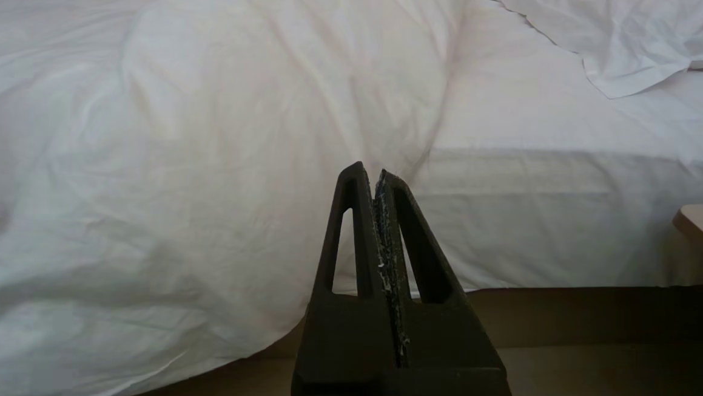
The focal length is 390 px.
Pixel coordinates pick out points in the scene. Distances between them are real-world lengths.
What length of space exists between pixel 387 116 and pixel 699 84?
0.45 meters

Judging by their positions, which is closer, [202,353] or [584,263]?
[202,353]

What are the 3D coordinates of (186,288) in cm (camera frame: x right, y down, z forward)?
(-12.6, 6.9, 29.6)

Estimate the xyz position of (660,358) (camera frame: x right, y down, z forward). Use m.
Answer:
(0.659, 0.343, 0.839)

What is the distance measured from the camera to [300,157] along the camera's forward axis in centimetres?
34.9

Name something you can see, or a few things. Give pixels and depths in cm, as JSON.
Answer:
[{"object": "duvet", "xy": [198, 163], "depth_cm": 29.3}]

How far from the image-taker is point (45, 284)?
24.0 cm

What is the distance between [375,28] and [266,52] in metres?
0.14

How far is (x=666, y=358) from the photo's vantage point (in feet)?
2.76

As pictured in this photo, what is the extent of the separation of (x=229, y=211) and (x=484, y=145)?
306 mm

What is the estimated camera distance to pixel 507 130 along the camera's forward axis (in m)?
0.47

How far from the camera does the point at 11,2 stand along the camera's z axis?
2.728ft

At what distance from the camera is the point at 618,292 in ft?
2.44

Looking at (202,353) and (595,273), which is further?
(595,273)

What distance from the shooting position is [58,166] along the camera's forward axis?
0.26 meters

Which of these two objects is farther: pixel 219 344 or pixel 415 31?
pixel 415 31

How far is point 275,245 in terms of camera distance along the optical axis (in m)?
0.34

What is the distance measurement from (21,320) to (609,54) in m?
0.70
